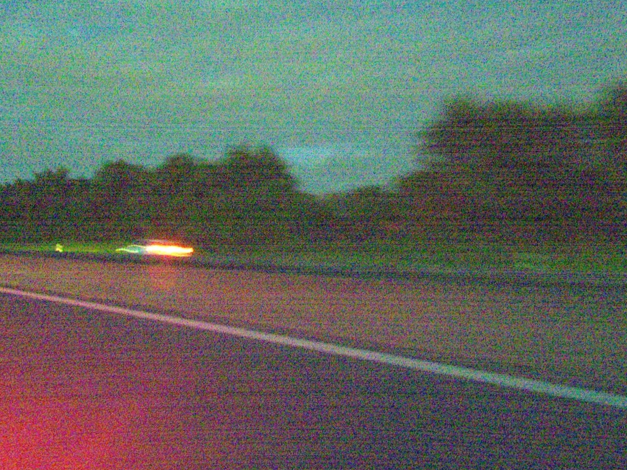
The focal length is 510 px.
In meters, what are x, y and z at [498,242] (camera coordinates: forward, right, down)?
(29.96, 10.72, 0.43)

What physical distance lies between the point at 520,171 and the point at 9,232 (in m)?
72.9

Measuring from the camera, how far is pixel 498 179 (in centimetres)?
2979

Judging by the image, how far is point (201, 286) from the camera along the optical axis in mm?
9056

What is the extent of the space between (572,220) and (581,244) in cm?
129

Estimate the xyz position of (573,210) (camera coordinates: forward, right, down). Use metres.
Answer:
(27.26, 13.62, -1.30)

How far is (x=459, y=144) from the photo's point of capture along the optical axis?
30072mm

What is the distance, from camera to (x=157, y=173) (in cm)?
4779

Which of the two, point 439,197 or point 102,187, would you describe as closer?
point 439,197

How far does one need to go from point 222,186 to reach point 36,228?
40707mm

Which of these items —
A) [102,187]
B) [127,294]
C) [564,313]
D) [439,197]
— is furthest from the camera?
[102,187]

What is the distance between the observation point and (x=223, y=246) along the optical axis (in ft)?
144

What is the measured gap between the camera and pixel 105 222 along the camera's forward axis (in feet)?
199

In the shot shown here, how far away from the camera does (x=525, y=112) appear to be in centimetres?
3016

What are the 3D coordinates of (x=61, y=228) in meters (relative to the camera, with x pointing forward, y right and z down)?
(65.87, -33.39, -0.88)

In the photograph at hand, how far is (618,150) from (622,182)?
5.20ft

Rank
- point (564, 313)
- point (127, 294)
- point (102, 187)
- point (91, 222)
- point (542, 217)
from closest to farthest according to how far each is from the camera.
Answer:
point (564, 313) → point (127, 294) → point (542, 217) → point (102, 187) → point (91, 222)

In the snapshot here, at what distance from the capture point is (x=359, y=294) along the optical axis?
6.87 metres

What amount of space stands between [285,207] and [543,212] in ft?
61.2

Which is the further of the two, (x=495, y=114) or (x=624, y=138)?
(x=495, y=114)

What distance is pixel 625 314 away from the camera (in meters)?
5.01

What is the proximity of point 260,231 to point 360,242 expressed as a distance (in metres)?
9.29

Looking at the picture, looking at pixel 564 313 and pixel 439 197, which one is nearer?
pixel 564 313
